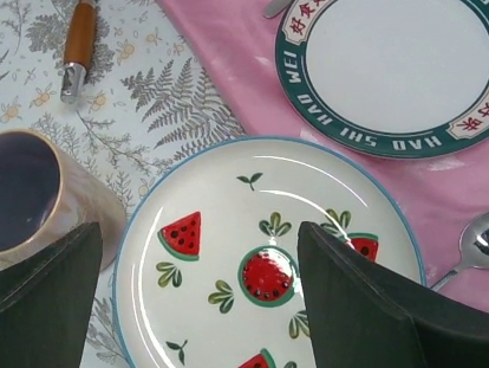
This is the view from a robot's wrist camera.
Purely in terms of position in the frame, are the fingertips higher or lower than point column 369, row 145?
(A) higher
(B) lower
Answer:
(B) lower
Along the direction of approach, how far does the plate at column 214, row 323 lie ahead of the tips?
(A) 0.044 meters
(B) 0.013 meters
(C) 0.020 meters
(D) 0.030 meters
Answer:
(A) 0.044 meters
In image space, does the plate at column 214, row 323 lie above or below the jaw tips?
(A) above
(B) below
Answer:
(B) below
